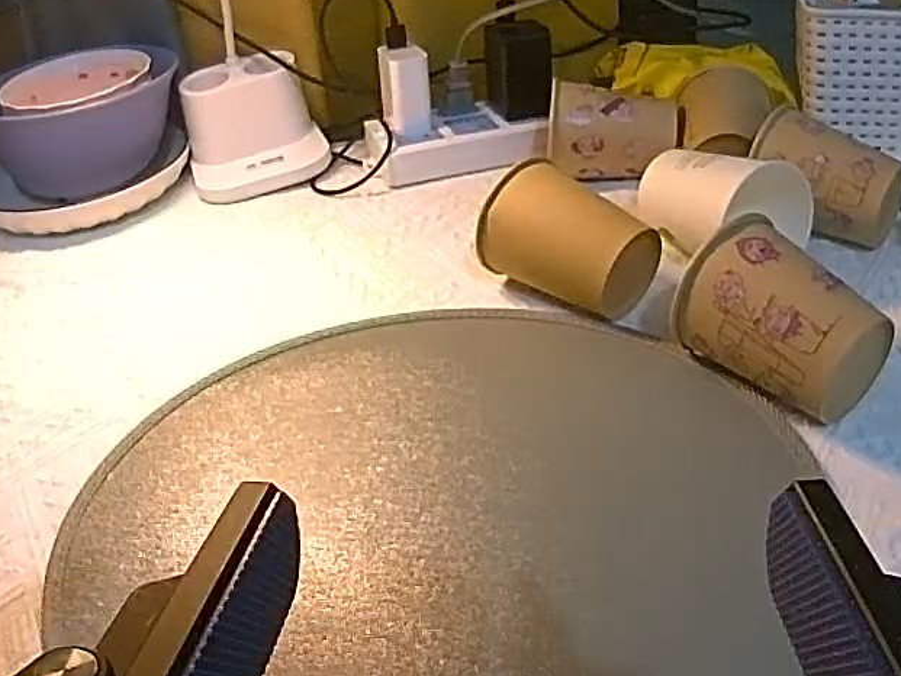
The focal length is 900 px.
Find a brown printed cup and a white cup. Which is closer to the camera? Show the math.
Brown printed cup: at (758, 308), depth ≈ 37.0 cm
White cup: at (692, 190), depth ≈ 47.3 cm
Depths: 37.0 < 47.3
Closer: brown printed cup
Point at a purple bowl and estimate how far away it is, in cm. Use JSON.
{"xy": [80, 151], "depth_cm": 55.3}
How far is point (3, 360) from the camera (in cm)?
43.4
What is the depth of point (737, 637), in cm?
27.9
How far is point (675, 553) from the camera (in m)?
0.315
